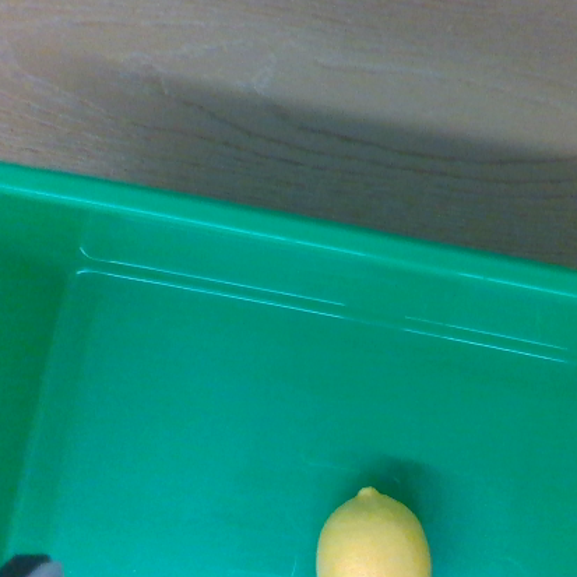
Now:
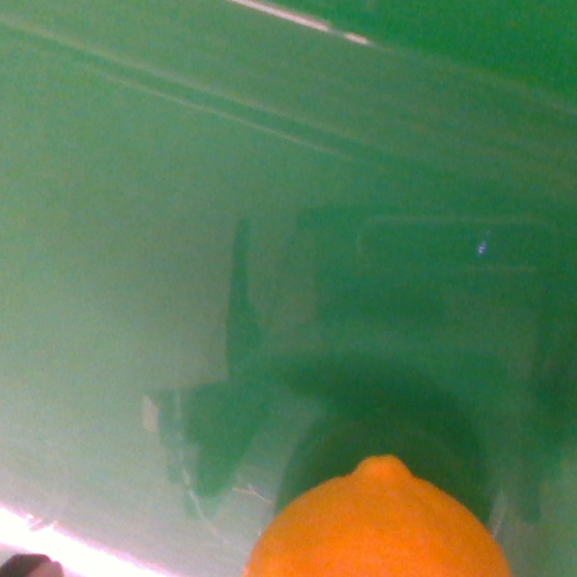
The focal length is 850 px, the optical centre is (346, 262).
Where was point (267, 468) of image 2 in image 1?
[320, 503]
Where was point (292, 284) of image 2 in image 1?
[320, 422]
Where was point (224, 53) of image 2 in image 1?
[280, 330]
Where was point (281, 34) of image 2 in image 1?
[303, 319]
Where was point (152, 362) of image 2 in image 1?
[266, 464]
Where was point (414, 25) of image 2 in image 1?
[356, 308]
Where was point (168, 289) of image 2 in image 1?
[268, 432]
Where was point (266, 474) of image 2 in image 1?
[320, 506]
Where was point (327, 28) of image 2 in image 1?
[321, 314]
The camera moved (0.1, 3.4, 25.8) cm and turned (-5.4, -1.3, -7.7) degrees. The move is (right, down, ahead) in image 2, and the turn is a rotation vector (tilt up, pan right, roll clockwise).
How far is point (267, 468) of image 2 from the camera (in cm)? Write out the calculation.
Same point in image 1: (320, 503)
Lens distortion: small
Corrected for the turn = (320, 503) rotated by (5.4, 1.3, 7.7) degrees = (314, 414)
Parallax in y = 414 - 468 = -54 px
Pixels from centre = 414 - 262 = 152 px
Depth = (focal length · move down - pixels from centre · move ahead) / parallax = (850 · 3.4 - 152 · 25.8) / (-54) = (2890 - 3921.6) / (-54) = -1031.6 / (-54) = 19.1 cm
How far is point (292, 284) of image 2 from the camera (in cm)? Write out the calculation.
Same point in image 1: (320, 422)
Lens distortion: small
Corrected for the turn = (320, 422) rotated by (5.4, 1.3, 7.7) degrees = (324, 337)
Parallax in y = 337 - 284 = 53 px
Pixels from centre = 337 - 262 = 75 px
Depth = (focal length · move down - pixels from centre · move ahead) / parallax = (850 · 3.4 - 75 · 25.8) / 53 = (2890 - 1935) / 53 = 955 / 53 = 18.0 cm
